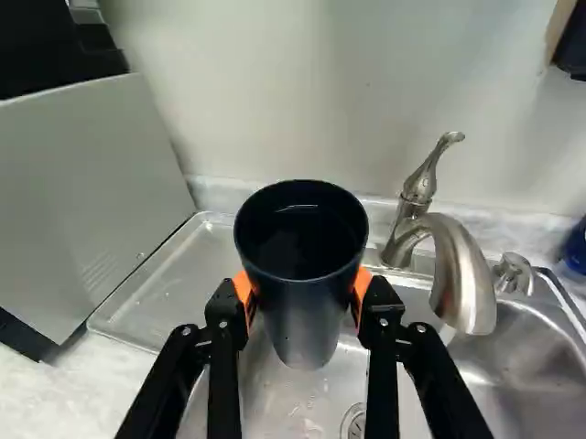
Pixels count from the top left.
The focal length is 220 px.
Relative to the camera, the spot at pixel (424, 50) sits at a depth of 0.319 metres.
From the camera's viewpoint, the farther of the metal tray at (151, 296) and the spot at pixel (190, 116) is the spot at pixel (190, 116).
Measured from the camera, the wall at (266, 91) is 0.406 metres away.
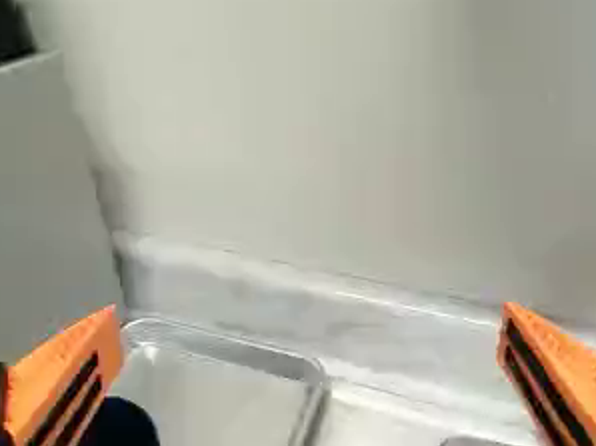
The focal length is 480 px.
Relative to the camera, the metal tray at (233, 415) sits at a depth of 0.472 metres.
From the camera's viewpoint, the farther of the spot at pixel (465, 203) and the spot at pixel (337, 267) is the spot at pixel (337, 267).
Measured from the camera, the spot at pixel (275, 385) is 0.495 metres away.
